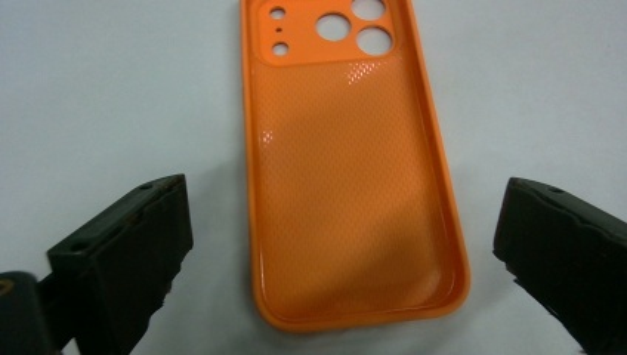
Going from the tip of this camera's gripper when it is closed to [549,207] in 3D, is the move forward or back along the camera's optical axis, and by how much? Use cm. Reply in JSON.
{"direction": "back", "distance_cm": 4.2}

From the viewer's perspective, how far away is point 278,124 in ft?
0.449

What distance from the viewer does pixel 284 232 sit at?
124 mm

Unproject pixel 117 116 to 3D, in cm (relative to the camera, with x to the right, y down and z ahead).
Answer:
(-8.6, -2.7, 14.1)

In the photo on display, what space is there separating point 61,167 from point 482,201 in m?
0.174

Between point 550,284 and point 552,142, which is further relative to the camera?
point 552,142

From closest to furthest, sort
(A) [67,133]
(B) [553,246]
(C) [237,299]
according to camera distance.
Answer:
1. (B) [553,246]
2. (C) [237,299]
3. (A) [67,133]

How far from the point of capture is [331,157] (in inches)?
5.22

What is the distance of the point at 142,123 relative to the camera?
5.49 inches

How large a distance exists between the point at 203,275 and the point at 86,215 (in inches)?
2.15

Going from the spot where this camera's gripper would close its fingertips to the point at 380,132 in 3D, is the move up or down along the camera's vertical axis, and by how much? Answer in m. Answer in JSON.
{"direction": "up", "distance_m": 0.027}

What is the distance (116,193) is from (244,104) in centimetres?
6.4

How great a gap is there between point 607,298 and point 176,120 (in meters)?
0.148

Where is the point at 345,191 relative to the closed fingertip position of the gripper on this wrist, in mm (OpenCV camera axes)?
(3, -2, 15)

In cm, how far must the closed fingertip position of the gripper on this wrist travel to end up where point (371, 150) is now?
3.1

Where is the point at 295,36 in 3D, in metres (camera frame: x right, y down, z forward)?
(-0.009, -0.066, 0.150)

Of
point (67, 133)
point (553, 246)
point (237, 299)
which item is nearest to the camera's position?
point (553, 246)

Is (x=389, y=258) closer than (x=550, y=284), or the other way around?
(x=550, y=284)

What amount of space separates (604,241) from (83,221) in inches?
6.34

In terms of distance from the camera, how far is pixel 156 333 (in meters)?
0.115

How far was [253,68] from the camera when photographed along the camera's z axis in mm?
145

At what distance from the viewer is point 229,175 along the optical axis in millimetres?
132

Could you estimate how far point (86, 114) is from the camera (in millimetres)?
141

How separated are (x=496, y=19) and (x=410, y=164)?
0.089 metres

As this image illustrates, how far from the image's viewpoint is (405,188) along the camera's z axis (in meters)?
0.129

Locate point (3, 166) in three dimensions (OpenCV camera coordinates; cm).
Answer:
(-13.0, -0.5, 13.4)

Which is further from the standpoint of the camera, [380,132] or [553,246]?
[380,132]
